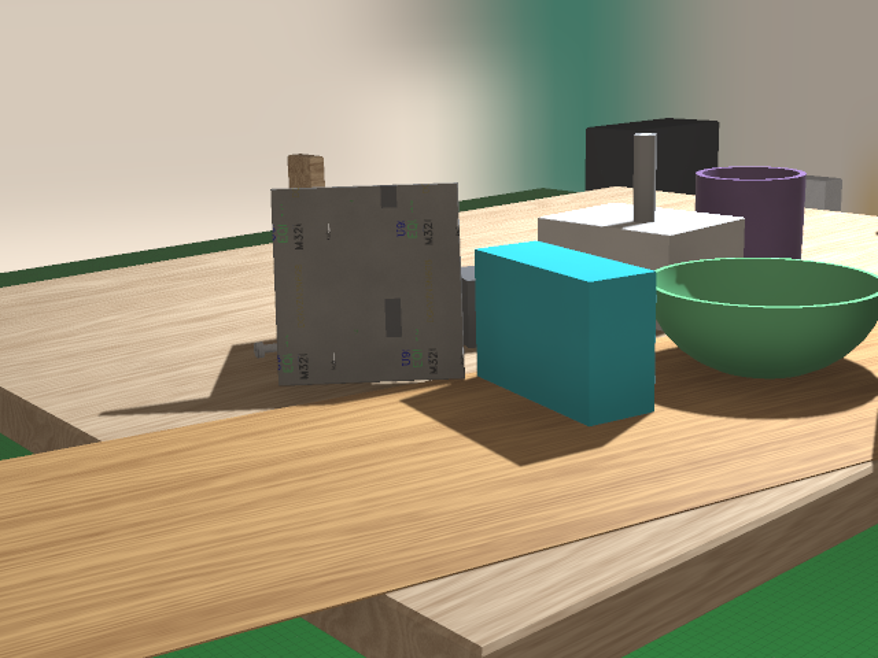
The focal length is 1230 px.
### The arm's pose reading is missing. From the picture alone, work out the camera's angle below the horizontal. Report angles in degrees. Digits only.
14

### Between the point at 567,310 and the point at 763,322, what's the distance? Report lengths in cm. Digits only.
10.2

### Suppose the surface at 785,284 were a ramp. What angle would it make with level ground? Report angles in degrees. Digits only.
71

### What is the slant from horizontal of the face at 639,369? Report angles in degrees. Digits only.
90

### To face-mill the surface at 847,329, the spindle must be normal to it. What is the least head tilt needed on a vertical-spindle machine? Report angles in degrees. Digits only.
70

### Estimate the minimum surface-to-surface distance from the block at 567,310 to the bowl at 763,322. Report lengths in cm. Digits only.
3.7

